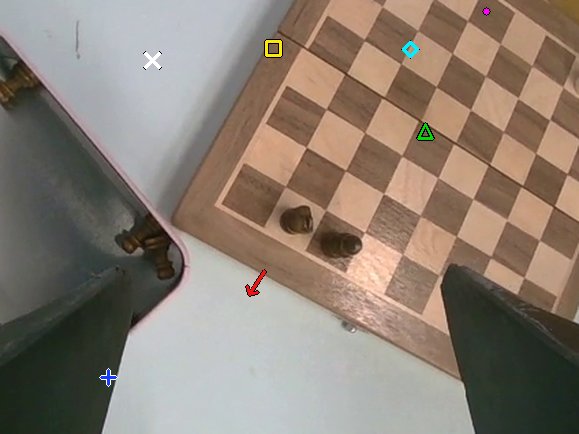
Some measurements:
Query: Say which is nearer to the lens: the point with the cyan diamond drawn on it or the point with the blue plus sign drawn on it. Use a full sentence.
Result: Comparing the point with the cyan diamond drawn on it with the point with the blue plus sign drawn on it, the nearer to the camera is the point with the blue plus sign drawn on it.
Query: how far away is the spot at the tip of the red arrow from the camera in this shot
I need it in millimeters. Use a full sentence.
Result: The depth of the spot at the tip of the red arrow is 354 millimetres.
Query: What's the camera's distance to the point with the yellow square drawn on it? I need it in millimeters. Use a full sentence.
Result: The camera sees the point with the yellow square drawn on it at a depth of 343 millimetres.
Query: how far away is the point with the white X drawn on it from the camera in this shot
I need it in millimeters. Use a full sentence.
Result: From where the picture was taken, the point with the white X drawn on it is about 348 millimetres away.
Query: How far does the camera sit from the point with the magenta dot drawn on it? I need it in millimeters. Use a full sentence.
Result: Measured from the camera, the point with the magenta dot drawn on it is 386 millimetres away.
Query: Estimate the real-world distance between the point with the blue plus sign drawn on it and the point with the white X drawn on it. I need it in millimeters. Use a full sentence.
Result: The estimated distance from the point with the white X drawn on it to the point with the blue plus sign drawn on it is 263 millimetres.
